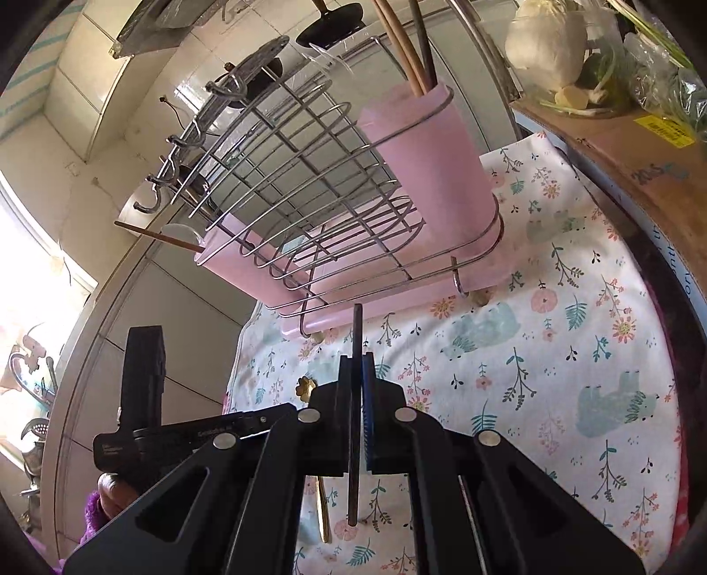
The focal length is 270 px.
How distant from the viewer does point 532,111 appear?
272 mm

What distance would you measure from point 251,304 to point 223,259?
1.01 metres

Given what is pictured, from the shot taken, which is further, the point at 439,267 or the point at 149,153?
the point at 149,153

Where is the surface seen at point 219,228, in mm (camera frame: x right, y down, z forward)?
(-127, -59, 228)

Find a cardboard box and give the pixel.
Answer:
(641,146)

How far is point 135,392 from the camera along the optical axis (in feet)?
0.42

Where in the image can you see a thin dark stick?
(356, 327)

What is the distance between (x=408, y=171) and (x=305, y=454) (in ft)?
0.48

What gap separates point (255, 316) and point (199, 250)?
0.20m

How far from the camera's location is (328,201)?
1.04 meters

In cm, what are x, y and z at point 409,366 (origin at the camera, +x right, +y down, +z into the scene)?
(4.5, 6.3, 22.3)

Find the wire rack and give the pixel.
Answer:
(309, 186)

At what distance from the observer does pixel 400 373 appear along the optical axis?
0.736 feet

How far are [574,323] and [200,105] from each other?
1.79 metres

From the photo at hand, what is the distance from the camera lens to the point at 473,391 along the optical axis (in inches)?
7.05

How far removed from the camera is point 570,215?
185mm

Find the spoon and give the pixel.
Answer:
(305, 387)

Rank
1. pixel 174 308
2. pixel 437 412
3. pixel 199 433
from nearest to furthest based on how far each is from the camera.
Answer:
pixel 199 433 → pixel 437 412 → pixel 174 308

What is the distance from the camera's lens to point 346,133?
822mm

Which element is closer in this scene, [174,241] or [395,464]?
[395,464]

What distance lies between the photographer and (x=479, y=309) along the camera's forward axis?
213 mm
